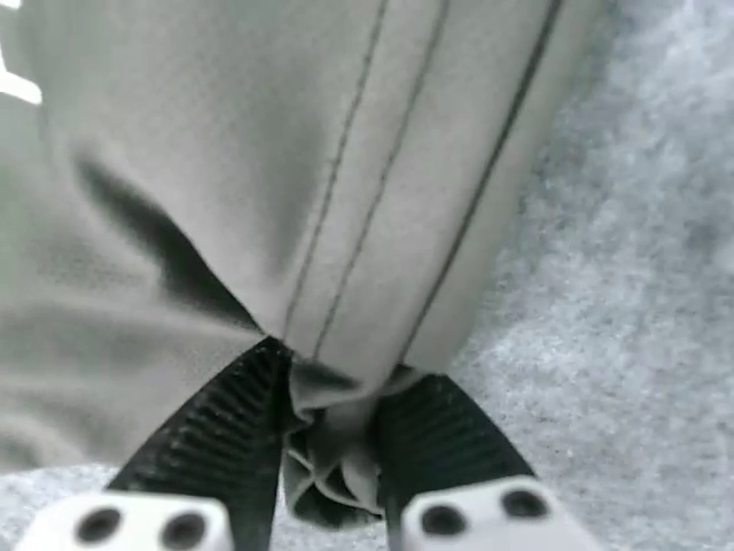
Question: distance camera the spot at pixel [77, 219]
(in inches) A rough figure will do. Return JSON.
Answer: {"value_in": 4}

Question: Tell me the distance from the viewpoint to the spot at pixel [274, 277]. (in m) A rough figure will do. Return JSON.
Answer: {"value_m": 0.11}

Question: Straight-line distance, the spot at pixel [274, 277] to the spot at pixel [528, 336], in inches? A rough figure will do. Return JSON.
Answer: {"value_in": 2}

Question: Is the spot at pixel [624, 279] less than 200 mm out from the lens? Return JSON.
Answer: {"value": true}

